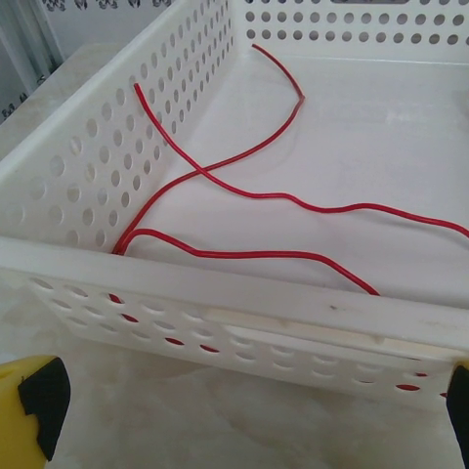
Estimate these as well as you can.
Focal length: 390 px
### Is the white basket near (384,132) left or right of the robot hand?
right

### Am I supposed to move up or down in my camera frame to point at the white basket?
Shift up, then it points at the white basket.

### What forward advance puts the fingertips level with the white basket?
21.0 cm or so.

